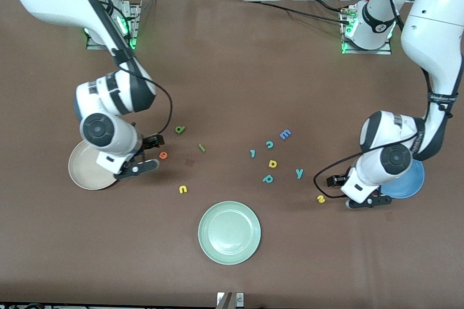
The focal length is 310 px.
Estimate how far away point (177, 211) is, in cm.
105.1
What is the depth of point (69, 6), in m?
0.62
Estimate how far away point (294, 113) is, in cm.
117.1
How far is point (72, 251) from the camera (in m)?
1.01
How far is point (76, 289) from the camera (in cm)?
97.1
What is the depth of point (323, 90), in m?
1.20
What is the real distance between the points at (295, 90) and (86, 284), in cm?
97.3
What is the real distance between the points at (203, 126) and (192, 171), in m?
0.17
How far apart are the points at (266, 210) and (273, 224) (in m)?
0.05
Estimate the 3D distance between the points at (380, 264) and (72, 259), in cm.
97.6
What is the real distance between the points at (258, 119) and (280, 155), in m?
0.16
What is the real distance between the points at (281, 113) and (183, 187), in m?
0.45
